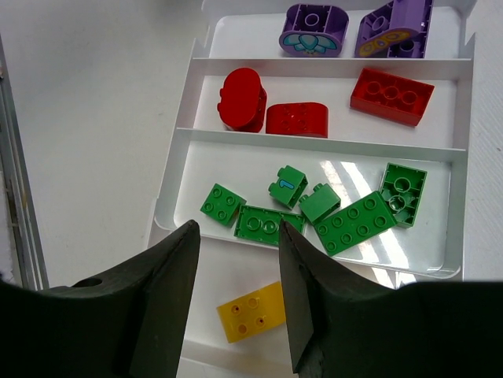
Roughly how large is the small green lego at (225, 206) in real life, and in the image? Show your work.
Physical size ≈ 3.5 cm
Edges: (208, 196), (237, 214)
Size in pixels = sqrt((237 - 208)^2 + (214 - 196)^2) = 34 px
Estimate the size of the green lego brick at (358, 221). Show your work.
Physical size ≈ 6.3 cm
Edges: (322, 241), (387, 207)
Size in pixels = sqrt((387 - 322)^2 + (241 - 207)^2) = 73 px
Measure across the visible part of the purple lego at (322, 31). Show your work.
Physical size ≈ 6.1 cm
Edges: (284, 29), (345, 33)
Size in pixels = sqrt((345 - 284)^2 + (33 - 29)^2) = 61 px
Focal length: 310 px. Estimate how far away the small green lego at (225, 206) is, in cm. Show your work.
Depth = focal length * physical size / size in pixels = 310 * 3.5 / 34 = 31.9 cm
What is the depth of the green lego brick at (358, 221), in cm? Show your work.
Depth = focal length * physical size / size in pixels = 310 * 6.3 / 73 = 26.8 cm
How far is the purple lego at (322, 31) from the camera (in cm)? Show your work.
Depth = focal length * physical size / size in pixels = 310 * 6.1 / 61 = 31.0 cm
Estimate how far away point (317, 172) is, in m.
0.300
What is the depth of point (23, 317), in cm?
3.9
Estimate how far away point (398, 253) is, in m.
0.267
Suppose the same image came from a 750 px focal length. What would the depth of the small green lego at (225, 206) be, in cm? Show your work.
Depth = focal length * physical size / size in pixels = 750 * 3.5 / 34 = 77.2 cm
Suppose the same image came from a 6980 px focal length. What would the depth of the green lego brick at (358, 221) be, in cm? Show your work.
Depth = focal length * physical size / size in pixels = 6980 * 6.3 / 73 = 602.4 cm
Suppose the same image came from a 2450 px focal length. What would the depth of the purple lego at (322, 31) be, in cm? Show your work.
Depth = focal length * physical size / size in pixels = 2450 * 6.1 / 61 = 245.0 cm
